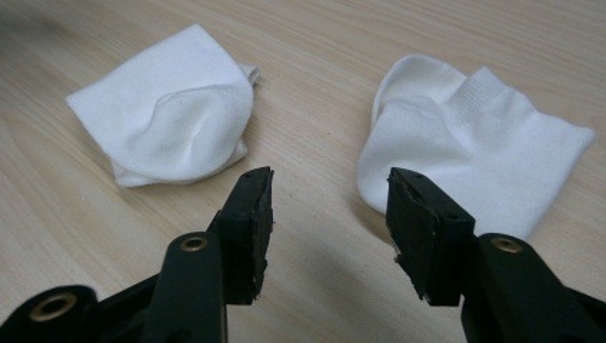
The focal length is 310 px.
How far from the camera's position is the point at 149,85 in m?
0.16

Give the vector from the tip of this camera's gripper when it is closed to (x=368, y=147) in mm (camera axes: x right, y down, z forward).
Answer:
(19, -16, 20)

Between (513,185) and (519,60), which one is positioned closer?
(513,185)

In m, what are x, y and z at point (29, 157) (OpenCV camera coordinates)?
(-0.140, -0.007, 0.158)

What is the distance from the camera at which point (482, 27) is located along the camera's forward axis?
212mm

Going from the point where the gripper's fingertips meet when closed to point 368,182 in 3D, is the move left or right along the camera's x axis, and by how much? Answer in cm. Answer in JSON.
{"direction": "right", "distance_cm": 2.0}

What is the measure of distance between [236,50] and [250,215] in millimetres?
159

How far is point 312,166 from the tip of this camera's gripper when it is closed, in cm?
4.5

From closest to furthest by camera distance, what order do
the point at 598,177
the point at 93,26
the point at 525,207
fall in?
the point at 525,207, the point at 598,177, the point at 93,26

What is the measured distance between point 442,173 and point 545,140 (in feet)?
0.16

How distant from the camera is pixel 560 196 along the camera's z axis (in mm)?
148

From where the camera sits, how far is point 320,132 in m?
0.17

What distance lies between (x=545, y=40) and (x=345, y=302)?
8.53 inches

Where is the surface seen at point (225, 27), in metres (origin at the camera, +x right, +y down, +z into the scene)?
(-0.053, -0.098, 0.211)

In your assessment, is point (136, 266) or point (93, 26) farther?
point (93, 26)

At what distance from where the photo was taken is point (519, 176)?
133 millimetres

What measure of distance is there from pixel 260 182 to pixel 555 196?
124 millimetres

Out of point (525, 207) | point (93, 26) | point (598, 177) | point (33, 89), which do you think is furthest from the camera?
point (93, 26)

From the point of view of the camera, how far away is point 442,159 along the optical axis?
0.452 feet

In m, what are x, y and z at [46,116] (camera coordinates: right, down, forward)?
(-0.143, -0.031, 0.172)

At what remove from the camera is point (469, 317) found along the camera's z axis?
6.7cm

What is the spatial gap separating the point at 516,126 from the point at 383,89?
63 mm

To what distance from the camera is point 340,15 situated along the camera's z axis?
0.22 meters

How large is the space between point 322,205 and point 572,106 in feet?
0.52

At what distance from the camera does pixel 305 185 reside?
0.496 feet

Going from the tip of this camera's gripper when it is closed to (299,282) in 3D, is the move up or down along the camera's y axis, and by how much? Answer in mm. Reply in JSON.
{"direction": "down", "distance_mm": 40}
